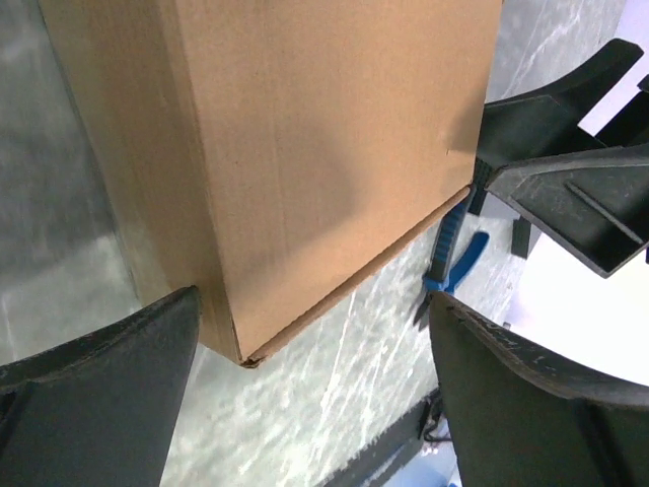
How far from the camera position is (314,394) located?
34.5 cm

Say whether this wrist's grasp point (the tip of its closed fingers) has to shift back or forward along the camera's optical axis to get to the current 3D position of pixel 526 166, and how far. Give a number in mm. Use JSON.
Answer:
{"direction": "forward", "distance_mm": 45}

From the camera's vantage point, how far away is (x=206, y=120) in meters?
0.108

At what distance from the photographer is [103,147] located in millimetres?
146

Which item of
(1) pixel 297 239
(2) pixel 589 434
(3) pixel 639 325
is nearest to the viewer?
(2) pixel 589 434

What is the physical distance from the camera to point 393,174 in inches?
7.42

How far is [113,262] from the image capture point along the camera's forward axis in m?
0.172

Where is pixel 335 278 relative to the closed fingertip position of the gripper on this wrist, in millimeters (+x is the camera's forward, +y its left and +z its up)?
(31, -8, 4)

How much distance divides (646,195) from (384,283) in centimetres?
20.2

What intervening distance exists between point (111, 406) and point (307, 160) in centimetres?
8.7

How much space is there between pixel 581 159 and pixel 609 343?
0.764 m

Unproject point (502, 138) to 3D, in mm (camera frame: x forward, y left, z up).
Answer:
(267, -110, 65)

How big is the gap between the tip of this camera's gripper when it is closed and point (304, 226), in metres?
0.024

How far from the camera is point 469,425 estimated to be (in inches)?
4.17

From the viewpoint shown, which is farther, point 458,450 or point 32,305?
point 32,305

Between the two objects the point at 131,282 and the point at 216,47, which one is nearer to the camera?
the point at 216,47

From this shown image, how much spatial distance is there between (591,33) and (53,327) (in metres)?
0.708

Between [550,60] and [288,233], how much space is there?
48.3cm

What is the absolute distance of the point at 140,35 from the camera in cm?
10.3

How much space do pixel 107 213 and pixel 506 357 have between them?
0.473ft

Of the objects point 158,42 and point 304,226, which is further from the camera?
point 304,226

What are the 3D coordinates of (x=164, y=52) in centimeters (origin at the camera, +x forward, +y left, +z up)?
(10.0, 3.6, 4.4)

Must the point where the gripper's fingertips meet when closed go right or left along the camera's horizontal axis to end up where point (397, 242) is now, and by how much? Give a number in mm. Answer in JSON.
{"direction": "right", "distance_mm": 40}

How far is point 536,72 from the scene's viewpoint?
0.474 metres

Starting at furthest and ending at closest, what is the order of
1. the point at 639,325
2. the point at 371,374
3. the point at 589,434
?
the point at 639,325 → the point at 371,374 → the point at 589,434

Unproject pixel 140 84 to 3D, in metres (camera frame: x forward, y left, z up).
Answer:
(0.113, 0.047, 0.041)

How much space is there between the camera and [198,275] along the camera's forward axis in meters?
0.141
